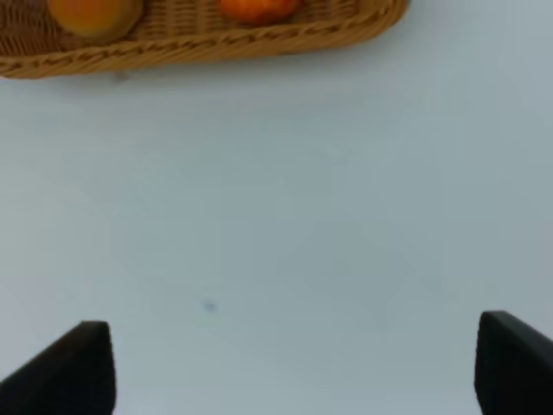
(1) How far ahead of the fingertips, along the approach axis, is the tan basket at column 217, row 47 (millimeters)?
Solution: I'd say 252 millimeters.
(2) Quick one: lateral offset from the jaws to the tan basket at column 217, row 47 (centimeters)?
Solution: That's 4.1 centimeters to the left.
